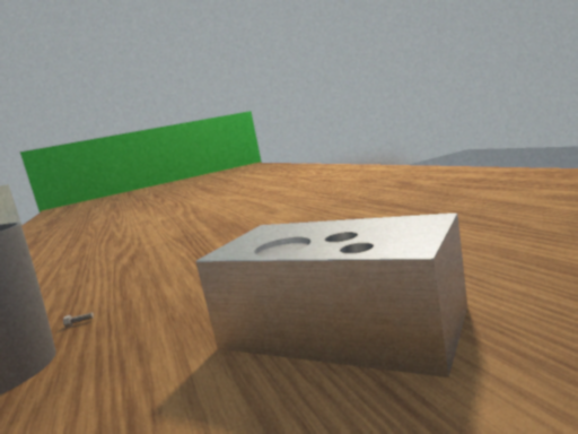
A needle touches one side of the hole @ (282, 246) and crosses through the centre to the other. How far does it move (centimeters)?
4

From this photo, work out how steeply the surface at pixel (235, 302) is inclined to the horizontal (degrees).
90

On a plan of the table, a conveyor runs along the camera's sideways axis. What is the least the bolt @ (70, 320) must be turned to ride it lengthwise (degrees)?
12

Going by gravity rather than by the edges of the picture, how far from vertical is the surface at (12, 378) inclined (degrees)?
4

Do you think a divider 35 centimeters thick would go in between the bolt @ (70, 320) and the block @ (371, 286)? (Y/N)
N.

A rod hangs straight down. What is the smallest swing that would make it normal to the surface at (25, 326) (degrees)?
87

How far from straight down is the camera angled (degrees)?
78

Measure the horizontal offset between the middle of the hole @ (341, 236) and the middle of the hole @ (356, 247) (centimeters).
3

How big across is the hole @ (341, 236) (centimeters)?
2

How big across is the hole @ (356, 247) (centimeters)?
2

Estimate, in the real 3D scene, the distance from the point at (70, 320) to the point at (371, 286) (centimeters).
30

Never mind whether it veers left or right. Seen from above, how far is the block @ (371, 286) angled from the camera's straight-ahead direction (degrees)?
59

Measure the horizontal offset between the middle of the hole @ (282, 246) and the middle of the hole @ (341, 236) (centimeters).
4

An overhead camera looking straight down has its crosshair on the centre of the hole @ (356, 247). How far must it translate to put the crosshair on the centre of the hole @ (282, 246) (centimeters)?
5

